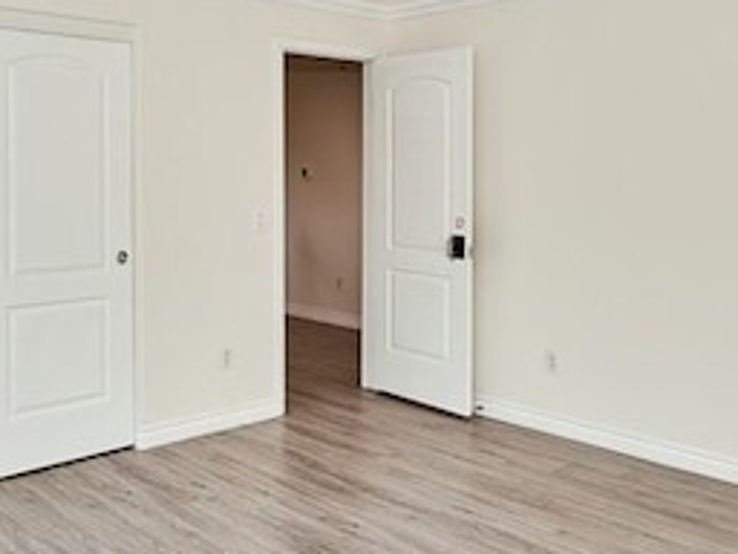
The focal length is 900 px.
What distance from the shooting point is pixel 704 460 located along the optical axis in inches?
174

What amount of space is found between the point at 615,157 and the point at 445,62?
1.08 meters

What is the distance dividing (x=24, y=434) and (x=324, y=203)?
178 inches

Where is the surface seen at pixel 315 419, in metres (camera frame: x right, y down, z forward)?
(-0.31, 0.78, 5.11)

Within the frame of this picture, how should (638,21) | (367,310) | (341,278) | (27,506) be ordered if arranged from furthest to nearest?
1. (341,278)
2. (367,310)
3. (638,21)
4. (27,506)

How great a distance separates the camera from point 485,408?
5248 mm

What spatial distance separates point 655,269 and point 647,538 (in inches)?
53.5

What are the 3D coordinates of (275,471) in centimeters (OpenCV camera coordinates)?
(-45, 89, 426)

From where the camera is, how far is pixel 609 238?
4.65 m

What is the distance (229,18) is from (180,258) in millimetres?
1285

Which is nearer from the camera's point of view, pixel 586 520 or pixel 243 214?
pixel 586 520

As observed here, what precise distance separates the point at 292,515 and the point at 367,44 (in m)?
2.89

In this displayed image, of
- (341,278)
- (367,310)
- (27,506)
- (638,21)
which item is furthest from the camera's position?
(341,278)

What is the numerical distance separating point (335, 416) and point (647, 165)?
7.04 ft

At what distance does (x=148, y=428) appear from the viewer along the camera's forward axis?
451 centimetres

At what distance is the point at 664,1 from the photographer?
4.31 meters

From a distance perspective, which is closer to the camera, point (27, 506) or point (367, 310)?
point (27, 506)

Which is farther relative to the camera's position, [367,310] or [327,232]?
[327,232]

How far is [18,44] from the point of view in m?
3.85

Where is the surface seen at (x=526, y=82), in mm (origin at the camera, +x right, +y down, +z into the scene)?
(837, -1061, 4896)

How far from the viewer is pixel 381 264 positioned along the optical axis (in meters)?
5.52

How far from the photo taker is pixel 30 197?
3.97m

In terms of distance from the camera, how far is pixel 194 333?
4683 millimetres
